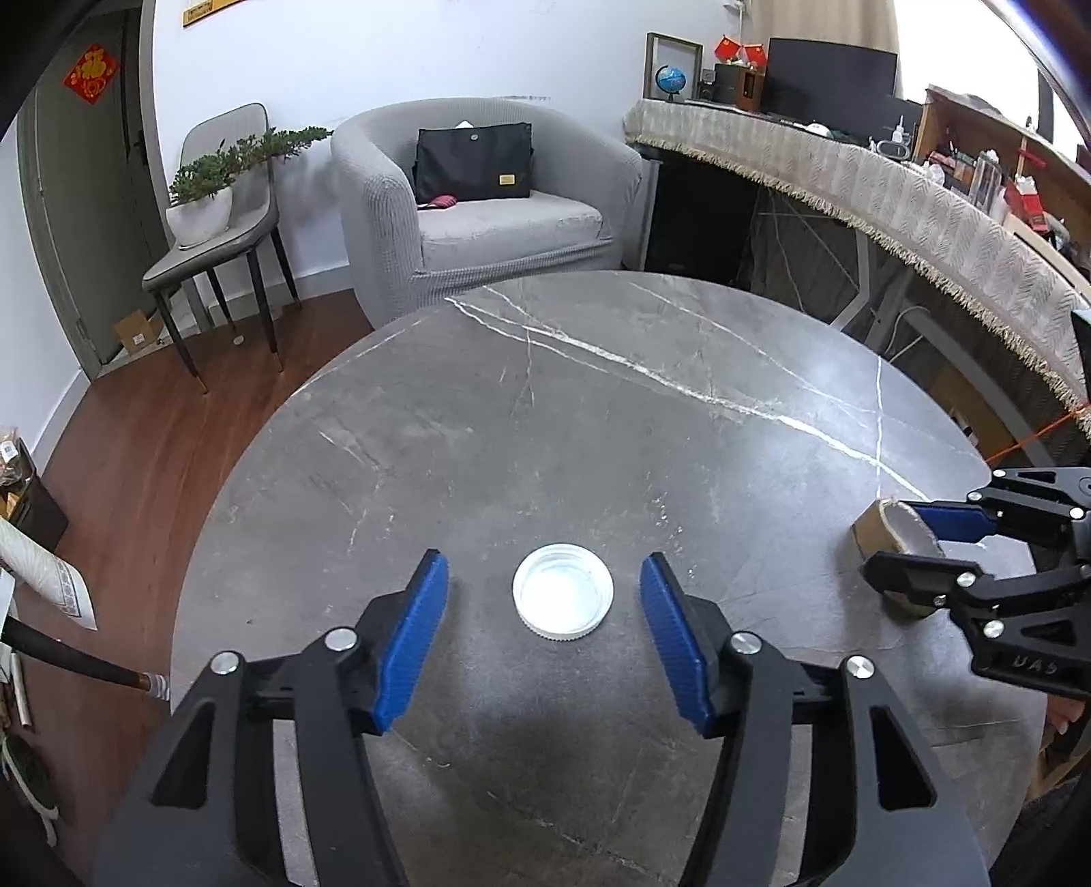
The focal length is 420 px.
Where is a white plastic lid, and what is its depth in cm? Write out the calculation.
Pixel: (562, 589)
Edges: (513, 592), (613, 592)
Size in the image = 613 - 513 = 100 px
Real size: about 3.2 cm
Depth = focal length * real size / size in the image = 420 * 3.2 / 100 = 13.4 cm
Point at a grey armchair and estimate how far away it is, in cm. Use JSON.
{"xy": [410, 256], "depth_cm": 74.9}
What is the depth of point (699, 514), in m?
0.156
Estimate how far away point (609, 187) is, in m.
0.895
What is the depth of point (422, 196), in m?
0.975
